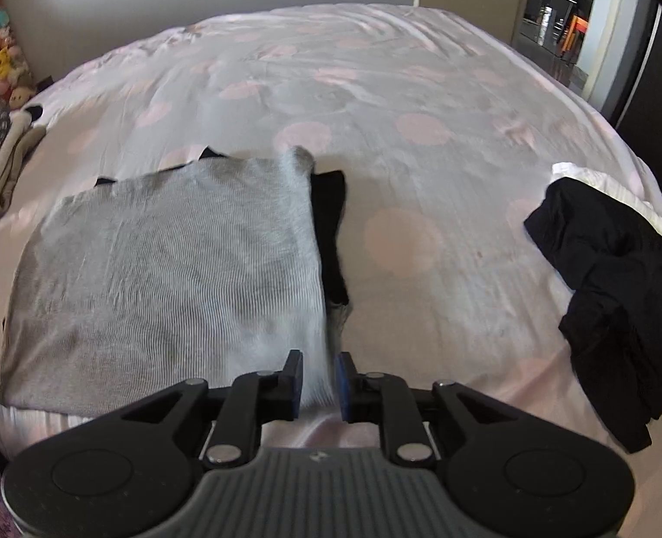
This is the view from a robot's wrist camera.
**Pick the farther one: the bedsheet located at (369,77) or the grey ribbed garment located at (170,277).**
bedsheet

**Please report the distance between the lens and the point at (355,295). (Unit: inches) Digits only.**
10

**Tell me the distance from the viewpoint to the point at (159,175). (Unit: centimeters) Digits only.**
32

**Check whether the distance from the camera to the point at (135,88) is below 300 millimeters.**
No

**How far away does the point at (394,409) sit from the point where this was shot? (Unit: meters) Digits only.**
0.07

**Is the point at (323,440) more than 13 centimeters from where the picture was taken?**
Yes

